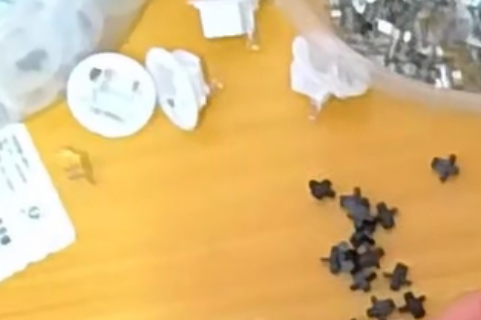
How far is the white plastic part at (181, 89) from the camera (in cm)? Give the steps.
Endpoints: (164, 48), (191, 131)
True size ≈ 3.4 cm
Size in pixels = √((191 − 164)² + (131 − 48)²) = 87 px
Focal length ≈ 930 px
Depth = focal length × true size ÷ size in pixels = 930 × 3.4 ÷ 87 = 36.3 cm
